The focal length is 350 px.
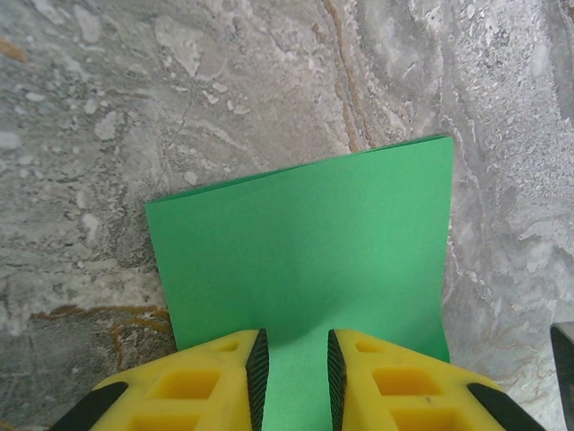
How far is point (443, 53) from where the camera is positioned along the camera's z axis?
0.106 meters

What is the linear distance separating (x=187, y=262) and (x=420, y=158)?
7.6 cm

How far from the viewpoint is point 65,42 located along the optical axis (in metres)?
0.059

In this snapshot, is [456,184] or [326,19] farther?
[456,184]

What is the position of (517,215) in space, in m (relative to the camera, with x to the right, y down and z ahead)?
(0.099, 0.000, 0.152)

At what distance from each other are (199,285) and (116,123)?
38 millimetres

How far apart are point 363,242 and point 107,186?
6.9cm

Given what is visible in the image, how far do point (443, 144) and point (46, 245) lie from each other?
0.111 m

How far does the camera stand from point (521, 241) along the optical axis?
15.9cm

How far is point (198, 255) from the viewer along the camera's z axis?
0.257ft

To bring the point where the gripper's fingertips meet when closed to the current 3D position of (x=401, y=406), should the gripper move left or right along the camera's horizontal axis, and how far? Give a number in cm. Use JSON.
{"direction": "right", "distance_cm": 1.7}

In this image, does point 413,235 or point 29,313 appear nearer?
point 29,313

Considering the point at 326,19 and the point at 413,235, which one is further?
the point at 413,235

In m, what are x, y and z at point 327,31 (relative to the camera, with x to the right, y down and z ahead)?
(0.009, -0.044, 0.084)

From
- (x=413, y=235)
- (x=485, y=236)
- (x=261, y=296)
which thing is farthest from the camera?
(x=485, y=236)

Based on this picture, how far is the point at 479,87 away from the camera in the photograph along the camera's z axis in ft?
0.390

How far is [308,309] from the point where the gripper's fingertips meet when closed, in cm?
1.1

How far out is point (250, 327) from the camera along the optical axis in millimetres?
90

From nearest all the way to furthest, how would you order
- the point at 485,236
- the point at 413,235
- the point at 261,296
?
the point at 261,296 < the point at 413,235 < the point at 485,236

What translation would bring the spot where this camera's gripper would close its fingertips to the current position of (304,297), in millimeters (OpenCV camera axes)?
(2, -13, 3)

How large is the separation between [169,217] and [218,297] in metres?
0.023

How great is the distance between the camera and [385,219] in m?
0.106

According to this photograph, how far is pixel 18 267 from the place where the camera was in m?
0.062

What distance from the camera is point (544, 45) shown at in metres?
0.134

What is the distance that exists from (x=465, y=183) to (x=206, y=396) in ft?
0.356

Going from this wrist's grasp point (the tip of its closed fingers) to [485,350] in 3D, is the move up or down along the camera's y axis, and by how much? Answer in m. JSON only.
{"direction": "down", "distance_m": 0.028}

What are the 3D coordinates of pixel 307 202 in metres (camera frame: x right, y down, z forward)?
(0.004, -0.003, 0.090)
